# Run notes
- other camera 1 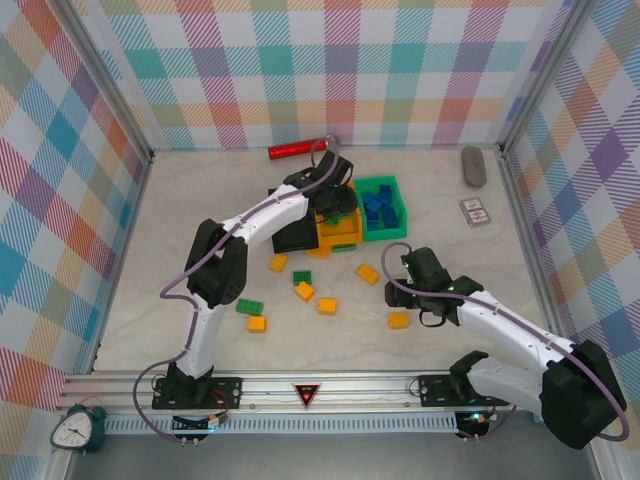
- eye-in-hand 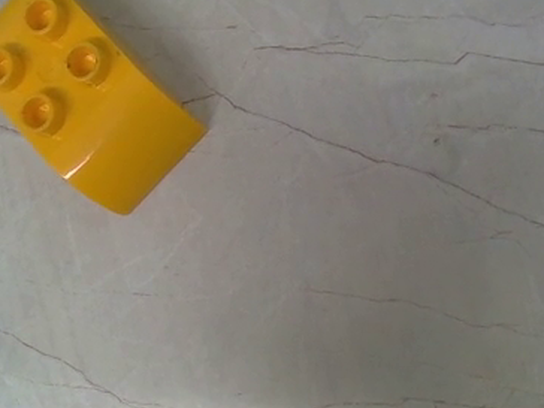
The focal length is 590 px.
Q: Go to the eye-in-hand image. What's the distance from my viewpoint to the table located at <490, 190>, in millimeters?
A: 135
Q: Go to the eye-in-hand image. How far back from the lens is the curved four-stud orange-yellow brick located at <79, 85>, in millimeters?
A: 141
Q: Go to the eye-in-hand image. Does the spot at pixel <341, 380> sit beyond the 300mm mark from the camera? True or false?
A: False
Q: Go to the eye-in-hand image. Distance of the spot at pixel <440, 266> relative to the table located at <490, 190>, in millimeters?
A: 21
